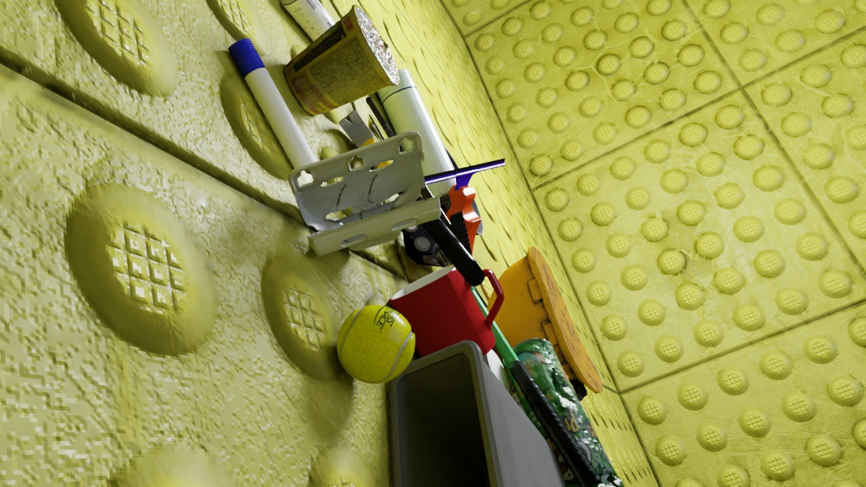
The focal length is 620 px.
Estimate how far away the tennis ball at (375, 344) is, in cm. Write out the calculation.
Edges: (336, 345), (415, 345)
Real size parallel to the image plane ≈ 6.7 cm
Size in pixels = 415 − 336 = 79 px
Depth = focal length × real size ÷ size in pixels = 620 × 6.7 ÷ 79 = 52.6 cm
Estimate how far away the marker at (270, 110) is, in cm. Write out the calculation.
Edges: (237, 41), (306, 164)
Real size parallel to the image plane ≈ 13.8 cm
Size in pixels = √((306 − 237)² + (164 − 41)²) = 141 px
Depth = focal length × real size ÷ size in pixels = 620 × 13.8 ÷ 141 = 60.7 cm
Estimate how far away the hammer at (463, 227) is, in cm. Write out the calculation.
Edges: (376, 93), (475, 236)
Real size parallel to the image plane ≈ 22.1 cm
Size in pixels = √((475 − 376)² + (236 − 93)²) = 174 px
Depth = focal length × real size ÷ size in pixels = 620 × 22.1 ÷ 174 = 78.7 cm
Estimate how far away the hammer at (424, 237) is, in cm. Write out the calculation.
Edges: (348, 114), (476, 285)
Real size parallel to the image plane ≈ 24.3 cm
Size in pixels = √((476 − 348)² + (285 − 114)²) = 214 px
Depth = focal length × real size ÷ size in pixels = 620 × 24.3 ÷ 214 = 70.4 cm
